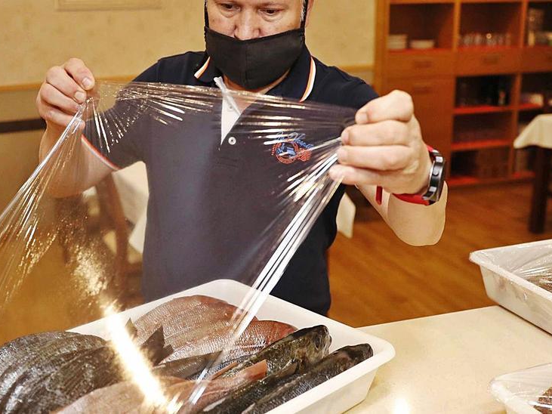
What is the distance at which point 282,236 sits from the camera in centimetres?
106

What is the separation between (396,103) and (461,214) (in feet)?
13.7

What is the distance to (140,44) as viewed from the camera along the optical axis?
4.47 meters

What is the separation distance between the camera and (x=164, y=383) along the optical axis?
92 centimetres

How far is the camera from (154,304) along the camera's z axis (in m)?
1.08

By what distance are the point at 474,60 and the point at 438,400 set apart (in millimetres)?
4632

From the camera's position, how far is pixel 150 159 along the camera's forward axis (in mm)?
1236

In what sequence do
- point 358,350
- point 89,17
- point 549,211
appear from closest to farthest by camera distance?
point 358,350 < point 89,17 < point 549,211

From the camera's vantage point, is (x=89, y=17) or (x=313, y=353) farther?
(x=89, y=17)

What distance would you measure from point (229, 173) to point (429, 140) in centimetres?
440

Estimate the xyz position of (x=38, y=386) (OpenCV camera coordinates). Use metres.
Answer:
(-0.32, 0.24, 0.88)

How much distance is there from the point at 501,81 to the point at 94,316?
5.24 metres

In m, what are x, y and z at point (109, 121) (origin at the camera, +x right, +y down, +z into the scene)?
(-0.32, -0.17, 1.32)

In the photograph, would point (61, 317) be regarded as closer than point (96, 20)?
Yes

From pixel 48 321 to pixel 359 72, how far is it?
4379 millimetres

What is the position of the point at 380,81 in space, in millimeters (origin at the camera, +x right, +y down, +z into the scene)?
(755, -922, 5160)

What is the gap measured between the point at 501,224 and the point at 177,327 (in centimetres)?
408

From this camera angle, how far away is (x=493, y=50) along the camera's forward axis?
5.44 m

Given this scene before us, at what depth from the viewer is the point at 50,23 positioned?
4.19 meters

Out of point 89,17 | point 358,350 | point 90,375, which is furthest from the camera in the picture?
point 89,17

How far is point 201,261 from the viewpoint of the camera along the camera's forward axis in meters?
1.11

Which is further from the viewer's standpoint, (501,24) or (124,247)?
(501,24)

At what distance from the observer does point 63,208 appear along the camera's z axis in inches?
46.5
